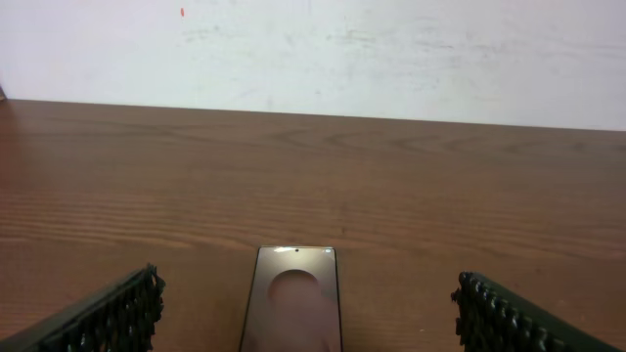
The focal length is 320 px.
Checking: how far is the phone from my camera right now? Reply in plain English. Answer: Seen from the camera, the phone lies at a depth of 25.8cm.
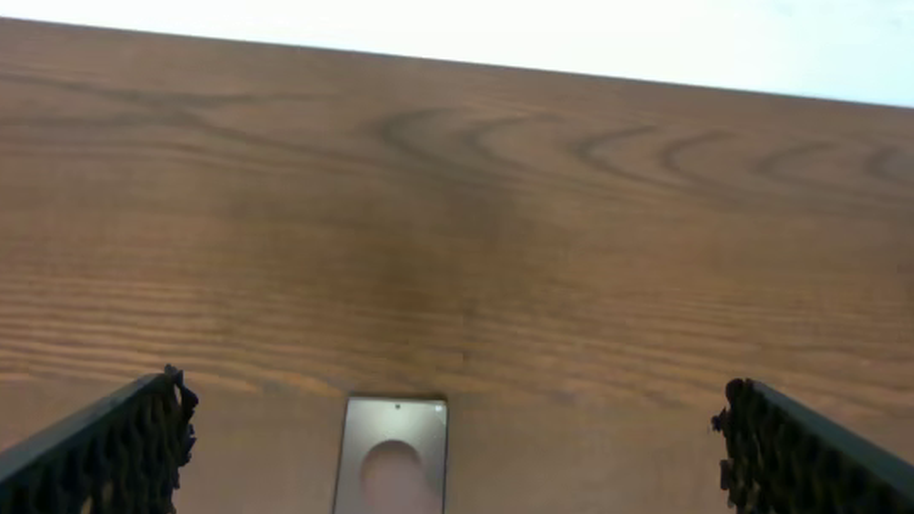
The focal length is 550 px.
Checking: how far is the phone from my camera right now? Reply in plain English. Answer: Seen from the camera, the phone lies at a depth of 39.4cm.
